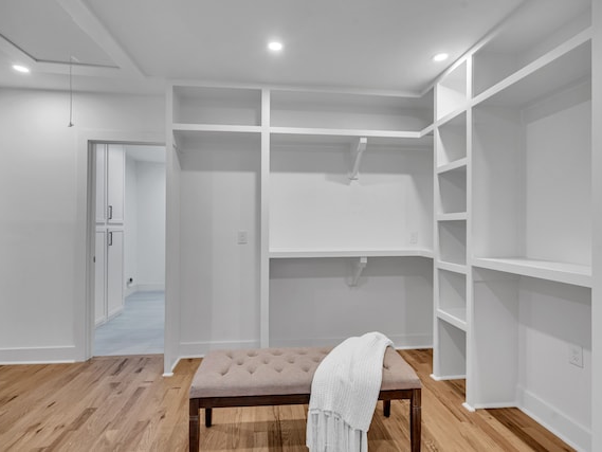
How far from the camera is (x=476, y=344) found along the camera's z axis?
2.23 metres

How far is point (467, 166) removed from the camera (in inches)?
89.3

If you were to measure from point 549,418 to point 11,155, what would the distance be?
4.44m

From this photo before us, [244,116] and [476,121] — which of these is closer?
[476,121]

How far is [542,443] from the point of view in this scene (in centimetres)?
190

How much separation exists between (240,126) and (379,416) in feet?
7.56

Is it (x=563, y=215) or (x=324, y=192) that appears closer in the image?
(x=563, y=215)

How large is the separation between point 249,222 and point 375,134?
1352mm

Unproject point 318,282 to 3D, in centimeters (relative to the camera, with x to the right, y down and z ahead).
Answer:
(17, 53, 327)

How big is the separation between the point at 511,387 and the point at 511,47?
2.19 m

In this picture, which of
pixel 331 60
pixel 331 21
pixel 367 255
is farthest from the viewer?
pixel 367 255

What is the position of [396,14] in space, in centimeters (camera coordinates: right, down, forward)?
(52, -117, 191)

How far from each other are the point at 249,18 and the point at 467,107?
1.46 metres

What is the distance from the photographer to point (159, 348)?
340 centimetres

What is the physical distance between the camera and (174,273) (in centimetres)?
282

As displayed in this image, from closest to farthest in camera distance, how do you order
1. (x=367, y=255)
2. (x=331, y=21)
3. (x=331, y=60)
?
(x=331, y=21) → (x=331, y=60) → (x=367, y=255)

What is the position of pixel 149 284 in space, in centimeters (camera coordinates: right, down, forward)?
(-287, 110, 656)

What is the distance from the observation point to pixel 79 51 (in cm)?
238

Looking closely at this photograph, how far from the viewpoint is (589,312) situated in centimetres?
182

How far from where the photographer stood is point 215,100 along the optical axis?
10.2ft

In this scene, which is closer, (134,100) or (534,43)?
(534,43)

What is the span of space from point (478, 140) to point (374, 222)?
129cm

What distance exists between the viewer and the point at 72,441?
1896 millimetres
